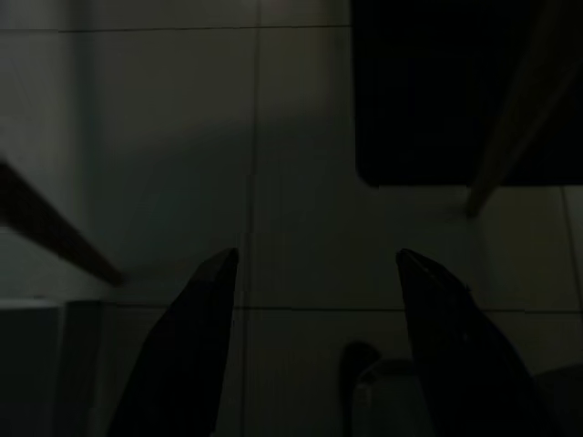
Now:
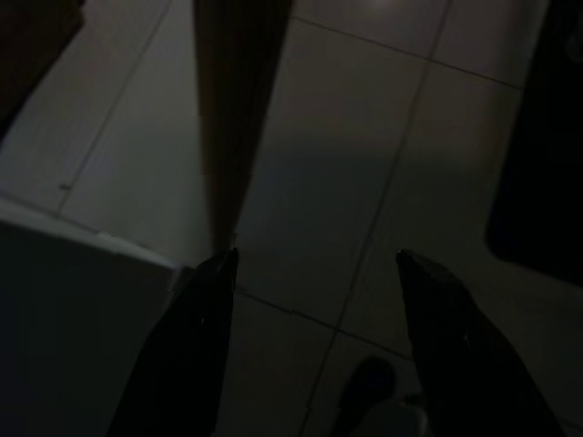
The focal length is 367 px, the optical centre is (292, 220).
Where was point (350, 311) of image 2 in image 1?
[253, 286]
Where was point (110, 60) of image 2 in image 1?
out of view
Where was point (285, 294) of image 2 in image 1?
hidden
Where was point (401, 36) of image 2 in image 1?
[225, 14]
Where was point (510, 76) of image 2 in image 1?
[337, 18]
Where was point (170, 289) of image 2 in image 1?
[61, 328]
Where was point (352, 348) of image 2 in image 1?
[265, 319]
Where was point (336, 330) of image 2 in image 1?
[246, 308]
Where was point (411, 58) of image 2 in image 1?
[240, 32]
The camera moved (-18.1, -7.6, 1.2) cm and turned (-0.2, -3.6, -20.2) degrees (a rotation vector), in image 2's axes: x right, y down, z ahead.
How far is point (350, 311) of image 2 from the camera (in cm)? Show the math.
In image 1: (253, 286)
Lens distortion: small
Corrected for the turn = (253, 286) rotated by (0.2, 3.6, 20.2) degrees = (256, 271)
Shift in x = 256 − 350 = -94 px
Pixels from centre = 256 − 292 = -36 px
Depth = (focal length × move right − pixels from centre × move ahead) ÷ shift = (367 × (-18.1) − (-36) × 1.2) ÷ (-94) = (-6642.7 − (-43.2)) ÷ (-94) = -6599.5 ÷ (-94) = 70.2 cm
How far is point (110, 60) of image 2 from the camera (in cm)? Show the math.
In image 1: out of view, so can't triangulate
Estimated depth ≈ 85.6 cm
